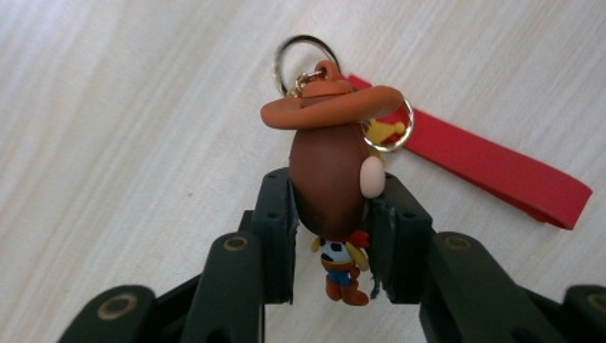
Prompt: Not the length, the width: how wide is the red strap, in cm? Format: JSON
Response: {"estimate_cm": 1.8}

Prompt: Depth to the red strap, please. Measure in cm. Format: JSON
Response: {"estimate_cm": 12.0}

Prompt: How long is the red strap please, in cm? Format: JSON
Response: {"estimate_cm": 7.1}

